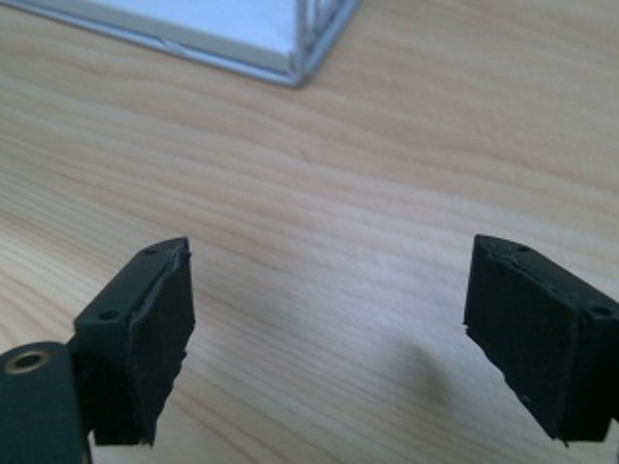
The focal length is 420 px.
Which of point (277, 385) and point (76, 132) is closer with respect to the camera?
point (277, 385)

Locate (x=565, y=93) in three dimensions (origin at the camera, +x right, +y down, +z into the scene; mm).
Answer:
(112, -61, 188)

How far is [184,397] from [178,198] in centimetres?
6.7

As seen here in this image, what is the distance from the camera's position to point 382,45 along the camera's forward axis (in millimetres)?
199

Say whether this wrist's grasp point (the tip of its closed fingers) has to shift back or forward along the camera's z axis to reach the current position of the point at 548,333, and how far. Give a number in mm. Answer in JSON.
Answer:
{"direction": "back", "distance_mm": 41}

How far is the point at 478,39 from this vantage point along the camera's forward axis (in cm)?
20.6

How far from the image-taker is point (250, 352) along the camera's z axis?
0.393ft

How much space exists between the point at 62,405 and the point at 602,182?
183 millimetres

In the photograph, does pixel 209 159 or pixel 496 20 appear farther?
pixel 496 20

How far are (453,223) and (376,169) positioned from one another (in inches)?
1.34

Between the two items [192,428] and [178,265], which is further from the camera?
[192,428]

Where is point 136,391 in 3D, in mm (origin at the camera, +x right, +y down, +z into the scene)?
(-27, 25, 63)

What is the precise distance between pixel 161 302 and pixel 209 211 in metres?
0.074

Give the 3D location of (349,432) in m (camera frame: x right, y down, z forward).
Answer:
(0.010, 0.053, 0.110)

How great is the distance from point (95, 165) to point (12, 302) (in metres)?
0.055

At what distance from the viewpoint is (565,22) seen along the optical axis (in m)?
0.217

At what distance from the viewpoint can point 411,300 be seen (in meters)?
0.131

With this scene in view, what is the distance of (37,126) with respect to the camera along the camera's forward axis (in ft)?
0.521

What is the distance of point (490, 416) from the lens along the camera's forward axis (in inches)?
4.51

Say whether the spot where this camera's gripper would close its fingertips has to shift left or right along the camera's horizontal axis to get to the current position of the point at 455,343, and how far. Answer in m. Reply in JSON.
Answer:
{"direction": "right", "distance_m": 0.038}

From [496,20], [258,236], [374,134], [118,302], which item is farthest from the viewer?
[496,20]

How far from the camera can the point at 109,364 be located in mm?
62

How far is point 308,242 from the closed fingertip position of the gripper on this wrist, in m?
0.028

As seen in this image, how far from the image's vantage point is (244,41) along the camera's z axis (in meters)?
0.169

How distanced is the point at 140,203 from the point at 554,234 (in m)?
0.143

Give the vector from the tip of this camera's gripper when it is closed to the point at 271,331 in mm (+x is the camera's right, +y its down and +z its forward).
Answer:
(-16, 23, 11)

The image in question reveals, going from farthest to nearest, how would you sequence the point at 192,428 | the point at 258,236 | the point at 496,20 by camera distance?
the point at 496,20
the point at 258,236
the point at 192,428
